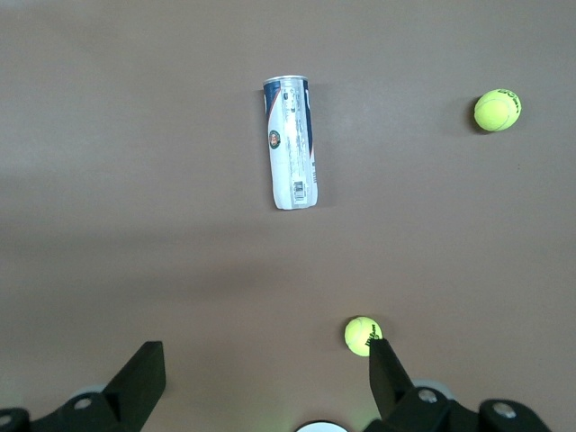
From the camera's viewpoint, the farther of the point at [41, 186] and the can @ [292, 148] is the point at [41, 186].
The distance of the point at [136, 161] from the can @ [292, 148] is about 29.3 cm.
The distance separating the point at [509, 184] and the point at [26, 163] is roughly 88.3 cm.
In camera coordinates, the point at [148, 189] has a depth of 64.0 cm.
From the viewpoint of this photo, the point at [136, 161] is 63.3 cm away.
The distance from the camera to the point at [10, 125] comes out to 62.9 cm.
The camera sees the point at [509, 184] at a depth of 61.9 cm.
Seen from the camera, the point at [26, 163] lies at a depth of 63.9 cm.
